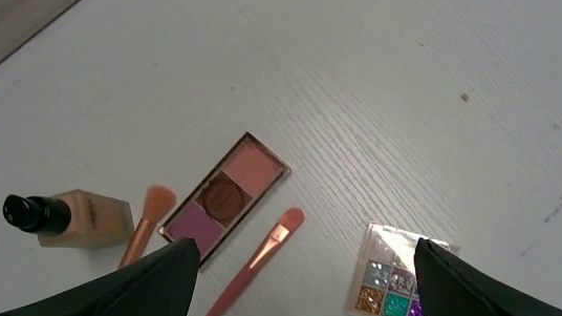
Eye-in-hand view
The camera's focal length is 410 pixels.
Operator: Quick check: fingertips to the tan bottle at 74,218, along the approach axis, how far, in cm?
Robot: 7.4 cm in the pointing direction.
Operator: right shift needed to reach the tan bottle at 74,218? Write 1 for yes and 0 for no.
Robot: 0
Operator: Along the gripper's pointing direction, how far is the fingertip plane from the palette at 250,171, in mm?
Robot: 140 mm ahead.
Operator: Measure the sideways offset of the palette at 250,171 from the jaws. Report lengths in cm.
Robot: Close to 5.2 cm left.
